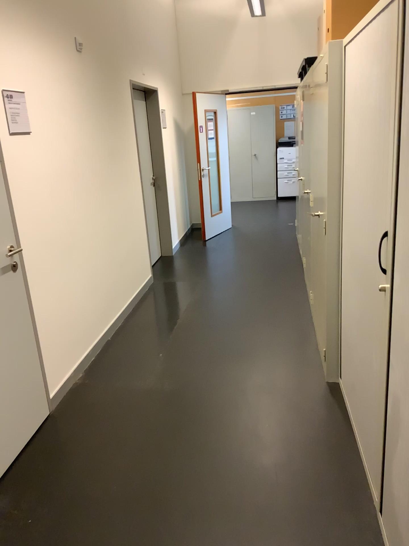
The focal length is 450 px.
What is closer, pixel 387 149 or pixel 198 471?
pixel 387 149

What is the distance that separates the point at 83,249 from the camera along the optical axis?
3176 millimetres

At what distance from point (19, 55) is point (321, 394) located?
8.26 ft

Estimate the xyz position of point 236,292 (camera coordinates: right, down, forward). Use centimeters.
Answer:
(32, 25, 443)

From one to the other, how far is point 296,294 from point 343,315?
1912 millimetres

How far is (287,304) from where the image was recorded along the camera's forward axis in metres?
4.01

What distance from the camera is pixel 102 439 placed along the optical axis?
238 cm

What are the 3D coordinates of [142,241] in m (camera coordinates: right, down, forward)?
(-0.64, -0.27, 4.76)

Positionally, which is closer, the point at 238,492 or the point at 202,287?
the point at 238,492

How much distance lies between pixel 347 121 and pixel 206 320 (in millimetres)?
2144

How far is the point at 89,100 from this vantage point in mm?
3365

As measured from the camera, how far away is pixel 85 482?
210 centimetres

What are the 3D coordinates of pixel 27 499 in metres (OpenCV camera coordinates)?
(-0.79, 1.04, 2.02)

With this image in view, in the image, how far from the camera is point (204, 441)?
91.1 inches

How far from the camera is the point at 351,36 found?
1940 millimetres

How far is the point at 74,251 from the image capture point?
9.98 feet

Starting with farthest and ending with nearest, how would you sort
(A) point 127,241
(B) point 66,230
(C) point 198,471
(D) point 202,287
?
1. (D) point 202,287
2. (A) point 127,241
3. (B) point 66,230
4. (C) point 198,471

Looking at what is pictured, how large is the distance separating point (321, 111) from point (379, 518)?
2.28 m

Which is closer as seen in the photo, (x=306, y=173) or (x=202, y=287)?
(x=306, y=173)

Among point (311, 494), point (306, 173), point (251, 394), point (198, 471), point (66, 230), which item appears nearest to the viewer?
point (311, 494)

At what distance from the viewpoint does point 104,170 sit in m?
3.61

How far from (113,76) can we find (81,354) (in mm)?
2387

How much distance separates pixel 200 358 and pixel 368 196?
6.13 feet
